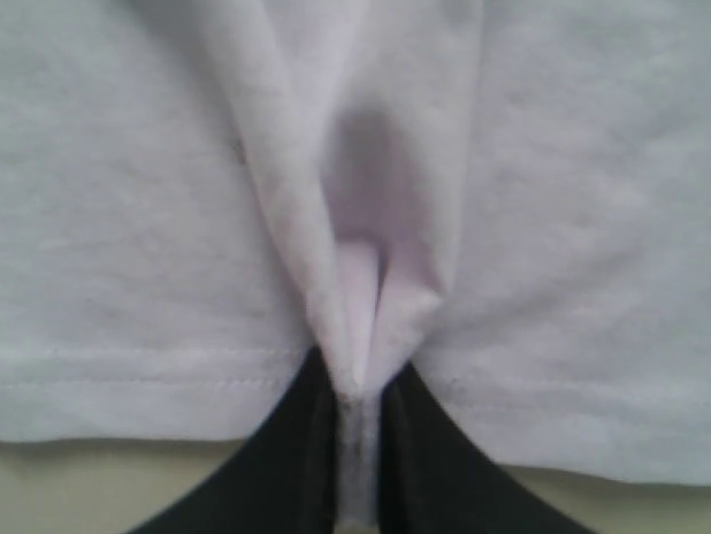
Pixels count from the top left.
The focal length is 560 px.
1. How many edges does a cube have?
A cube has twelve edges.
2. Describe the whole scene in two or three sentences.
A pale, whitish-lavender piece of fabric with a stitched lower edge lies over a beige surface. Two dark gripper fingers reach in from the bottom and pinch the cloth near its edge. The pinched material bunches up into folds that run upward through the middle of the view.
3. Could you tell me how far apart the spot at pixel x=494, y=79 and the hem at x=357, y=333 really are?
5.8 centimeters.
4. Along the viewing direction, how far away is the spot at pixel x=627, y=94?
11.6 centimeters.
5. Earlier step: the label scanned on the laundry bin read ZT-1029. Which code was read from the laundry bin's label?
The code read from the label was ZT-1029.
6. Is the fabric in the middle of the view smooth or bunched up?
It is bunched up into folds where it is being pinched.
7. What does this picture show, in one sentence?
It shows a close-up of dark gripper fingers pinching the edge of a pale piece of cloth.
